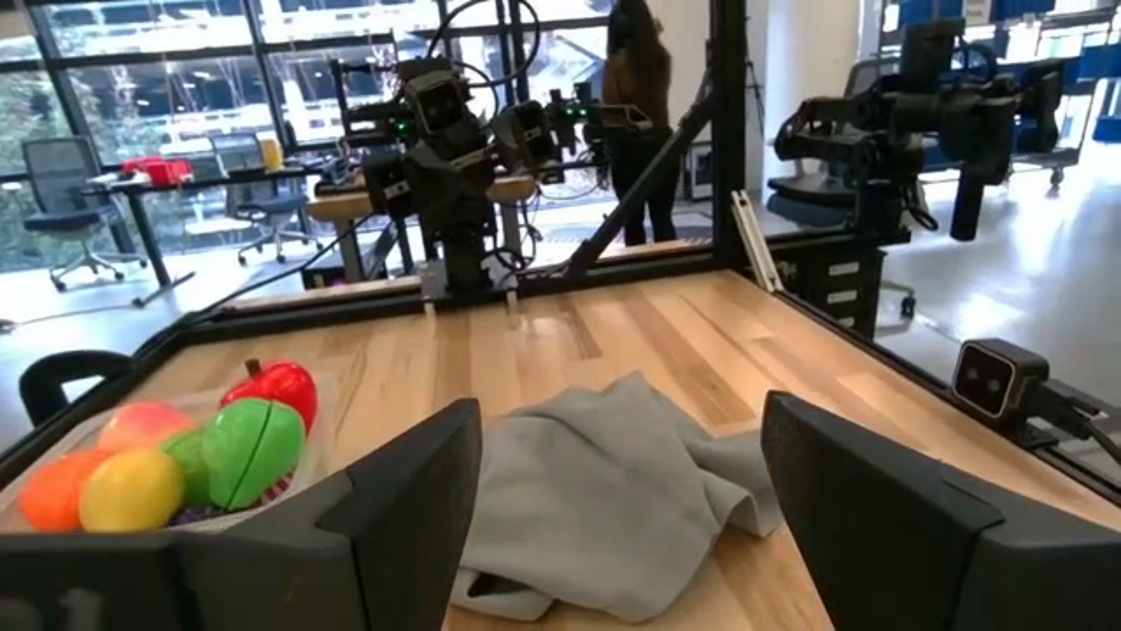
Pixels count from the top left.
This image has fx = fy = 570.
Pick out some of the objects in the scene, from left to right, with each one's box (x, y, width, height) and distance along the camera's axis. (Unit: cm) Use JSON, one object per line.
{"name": "orange toy fruit", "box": [18, 449, 94, 84], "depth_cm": 29.7}
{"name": "black office chair", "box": [23, 137, 124, 154], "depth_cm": 377.1}
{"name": "yellow toy lemon", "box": [79, 449, 107, 84], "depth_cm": 28.3}
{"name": "orange toy fruit", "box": [98, 401, 96, 51], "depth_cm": 35.4}
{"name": "red case", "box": [124, 158, 67, 28], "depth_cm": 375.5}
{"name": "purple toy grapes", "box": [168, 505, 58, 21], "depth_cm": 30.5}
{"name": "black office chair", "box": [210, 133, 111, 132], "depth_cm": 387.1}
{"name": "red toy apple", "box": [219, 359, 98, 74], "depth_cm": 35.0}
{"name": "gray cloth", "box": [452, 373, 329, 249], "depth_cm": 30.8}
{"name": "black camera", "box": [951, 338, 98, 88], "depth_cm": 38.6}

